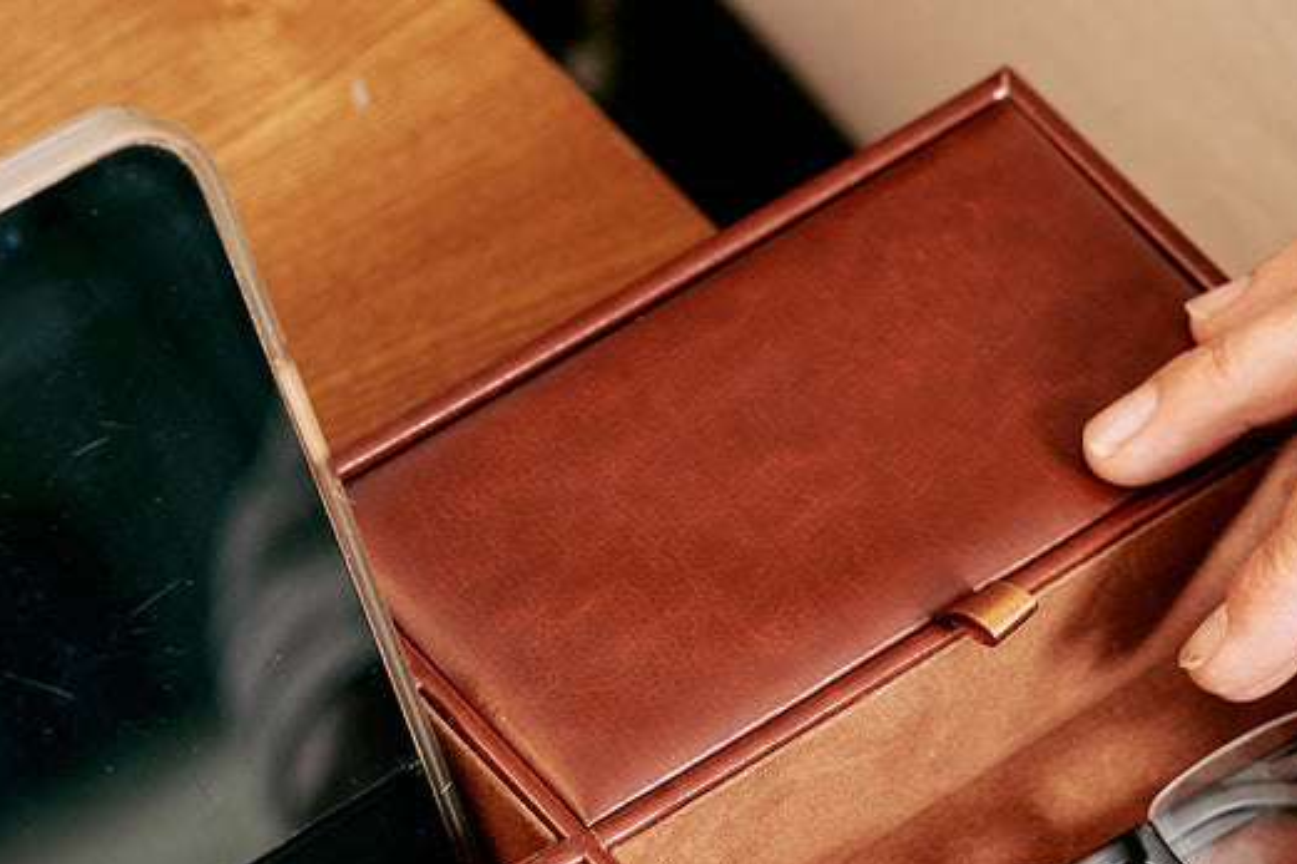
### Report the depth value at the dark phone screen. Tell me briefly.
60 cm from the camera.

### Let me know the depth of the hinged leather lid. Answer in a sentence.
Its depth is about 69 cm.

